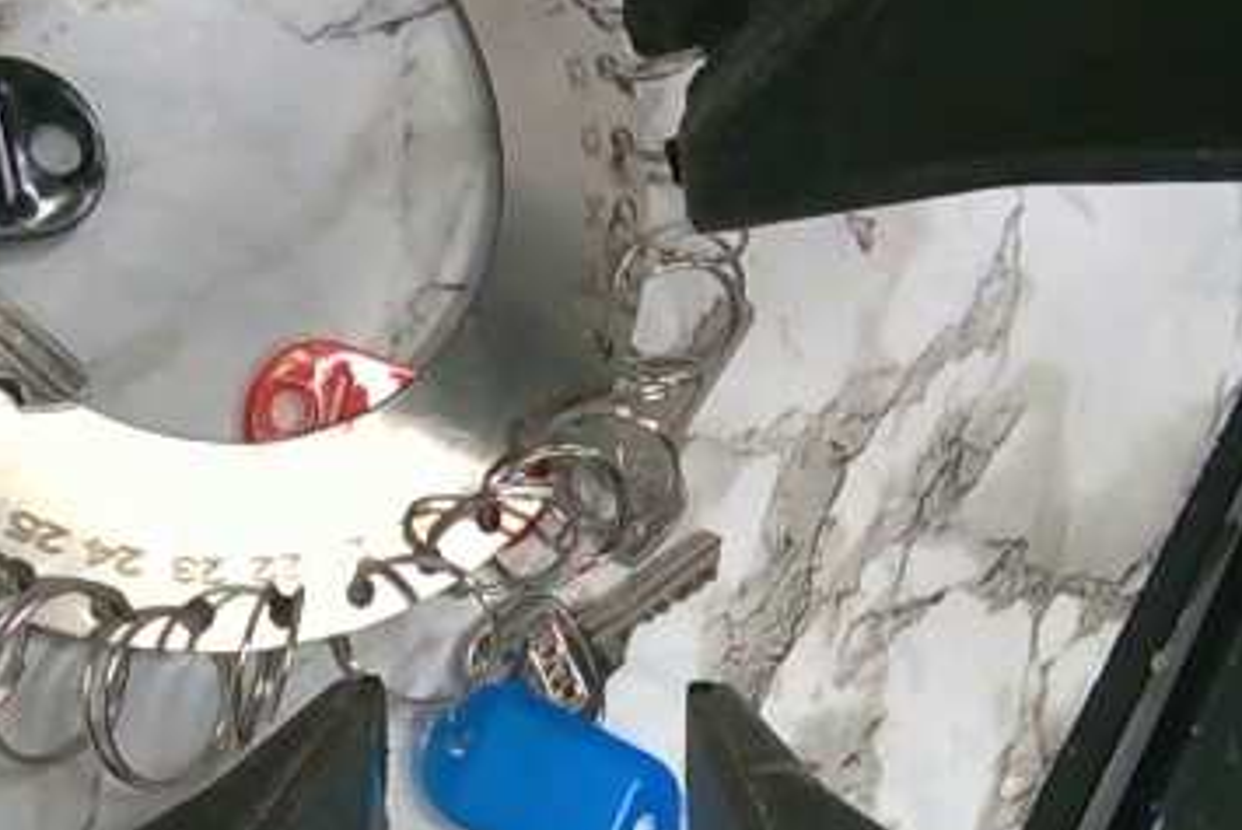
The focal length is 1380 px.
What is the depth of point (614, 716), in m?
0.217
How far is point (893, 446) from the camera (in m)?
0.257
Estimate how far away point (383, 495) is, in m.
0.193
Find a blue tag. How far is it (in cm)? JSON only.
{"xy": [523, 772], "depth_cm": 20.1}
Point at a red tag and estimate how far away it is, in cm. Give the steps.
Pixel: (320, 383)
Endpoints: (309, 340), (337, 423)
Apparent span = √((337 - 309)² + (423 - 340)²) = 88 px
Actual span ≈ 1.2 cm
Distance from the camera = focal length · actual span / apparent span = 1380 · 1.2 / 88 = 18.8 cm
